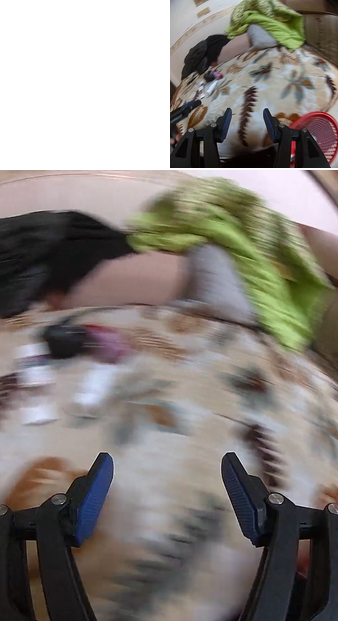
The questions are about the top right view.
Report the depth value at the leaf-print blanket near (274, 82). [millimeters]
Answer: 316 millimeters
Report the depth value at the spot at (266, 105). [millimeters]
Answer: 254 millimeters
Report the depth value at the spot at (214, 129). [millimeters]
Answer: 64 millimeters
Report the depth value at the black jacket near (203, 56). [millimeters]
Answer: 644 millimeters
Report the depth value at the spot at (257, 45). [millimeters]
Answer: 593 millimeters
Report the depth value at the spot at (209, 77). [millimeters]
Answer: 471 millimeters
